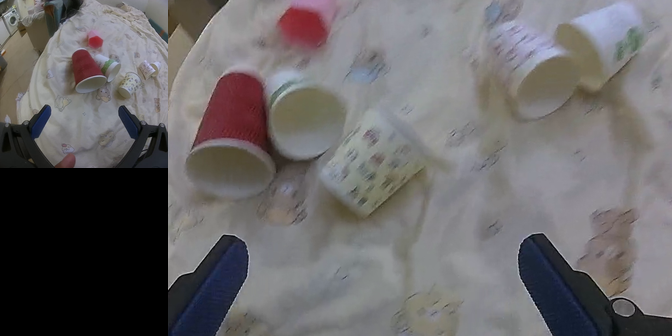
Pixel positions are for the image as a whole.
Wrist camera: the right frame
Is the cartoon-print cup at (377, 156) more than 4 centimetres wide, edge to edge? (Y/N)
Y
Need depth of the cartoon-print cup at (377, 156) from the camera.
Somewhere near 24.3 centimetres.
